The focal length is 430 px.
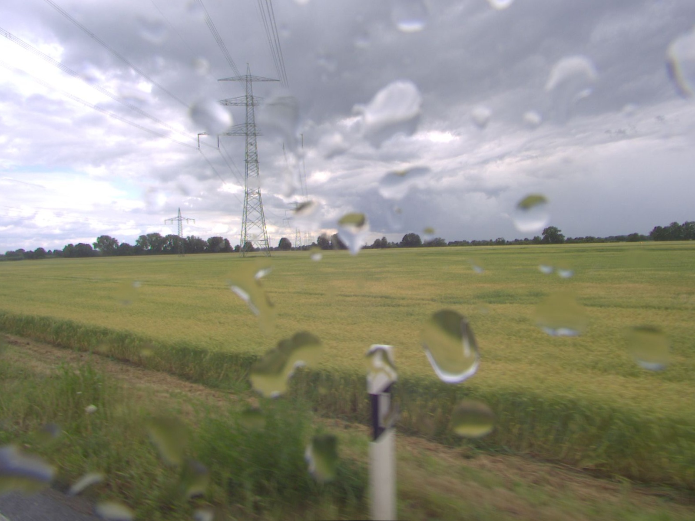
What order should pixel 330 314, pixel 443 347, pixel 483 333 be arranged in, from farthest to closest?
pixel 330 314
pixel 483 333
pixel 443 347

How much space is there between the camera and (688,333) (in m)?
10.3

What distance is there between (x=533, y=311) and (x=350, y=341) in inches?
321

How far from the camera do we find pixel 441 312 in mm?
14575

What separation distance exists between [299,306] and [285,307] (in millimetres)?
850

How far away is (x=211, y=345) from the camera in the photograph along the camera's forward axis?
9412 millimetres

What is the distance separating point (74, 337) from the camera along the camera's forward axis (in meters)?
12.5

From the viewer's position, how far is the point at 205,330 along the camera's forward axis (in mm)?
12051

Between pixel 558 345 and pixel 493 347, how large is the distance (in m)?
1.53

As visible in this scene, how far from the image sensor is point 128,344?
10.6 m

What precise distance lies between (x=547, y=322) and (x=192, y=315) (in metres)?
11.8

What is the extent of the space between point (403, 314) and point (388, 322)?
174 cm

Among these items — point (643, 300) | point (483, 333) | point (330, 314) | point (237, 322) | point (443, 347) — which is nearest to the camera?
point (443, 347)

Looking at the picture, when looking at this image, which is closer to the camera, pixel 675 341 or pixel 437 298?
pixel 675 341

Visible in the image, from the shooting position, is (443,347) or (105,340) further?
(105,340)

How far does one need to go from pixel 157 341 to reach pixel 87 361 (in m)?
1.93

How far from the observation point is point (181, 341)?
951 centimetres

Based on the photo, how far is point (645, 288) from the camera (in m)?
22.1

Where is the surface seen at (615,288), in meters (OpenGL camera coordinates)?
(14.37, -1.42, -22.43)

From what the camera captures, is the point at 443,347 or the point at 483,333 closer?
the point at 443,347

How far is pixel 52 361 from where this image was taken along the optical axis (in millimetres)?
9469

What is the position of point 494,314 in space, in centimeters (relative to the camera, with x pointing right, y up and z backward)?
(493, -173, -1410)

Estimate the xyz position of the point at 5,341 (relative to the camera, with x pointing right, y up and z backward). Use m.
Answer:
(-9.66, -2.22, -12.31)
